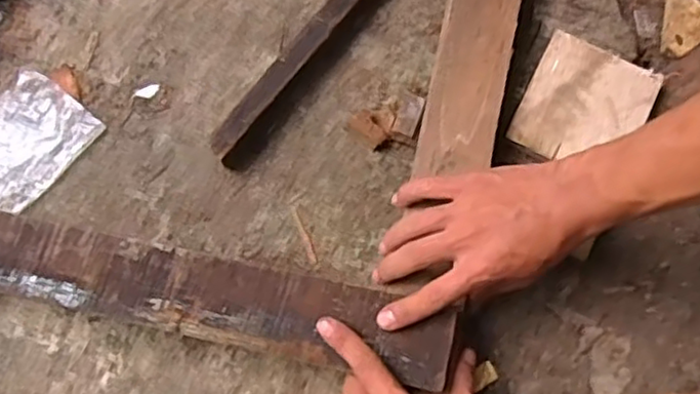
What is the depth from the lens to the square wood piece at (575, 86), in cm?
60.1
